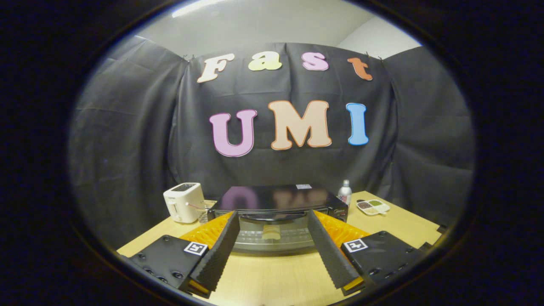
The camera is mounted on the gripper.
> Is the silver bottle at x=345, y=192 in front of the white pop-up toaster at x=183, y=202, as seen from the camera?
no
